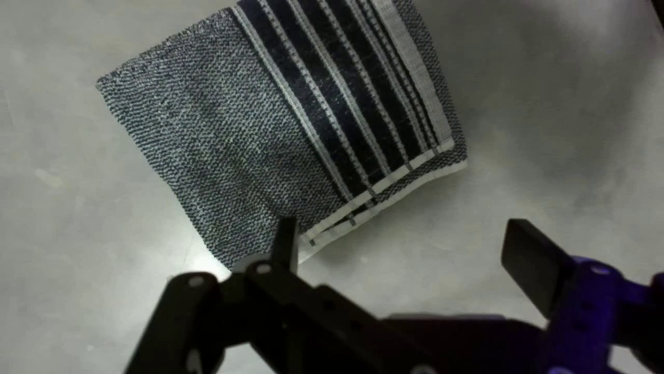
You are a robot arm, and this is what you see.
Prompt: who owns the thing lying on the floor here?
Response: Can't tell who owns it from the photo.

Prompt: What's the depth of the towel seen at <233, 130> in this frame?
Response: 29.4 cm

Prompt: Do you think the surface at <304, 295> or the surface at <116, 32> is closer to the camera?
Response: the surface at <304, 295>

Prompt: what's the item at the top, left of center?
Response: It's a folded grey towel with black and white stripes.

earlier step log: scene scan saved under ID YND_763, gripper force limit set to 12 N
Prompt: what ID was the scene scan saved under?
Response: Saved under YND_763

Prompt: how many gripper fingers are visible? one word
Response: Two

